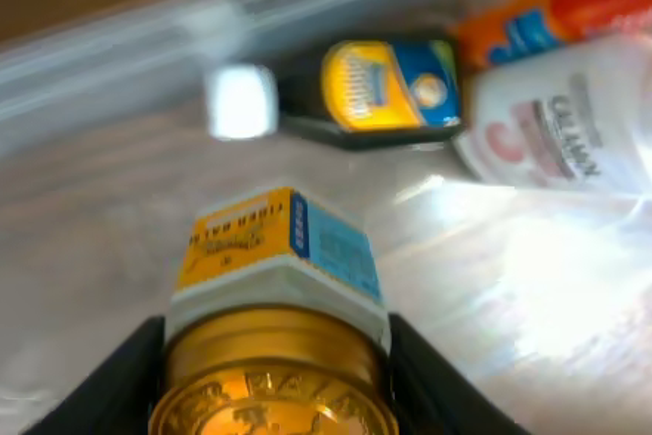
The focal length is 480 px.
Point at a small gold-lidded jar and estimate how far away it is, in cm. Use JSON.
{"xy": [275, 373], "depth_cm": 6.6}
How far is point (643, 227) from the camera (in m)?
0.27
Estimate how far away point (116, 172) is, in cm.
21.3
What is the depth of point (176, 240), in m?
0.22
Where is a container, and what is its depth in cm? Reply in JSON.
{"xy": [9, 184], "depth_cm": 20.4}
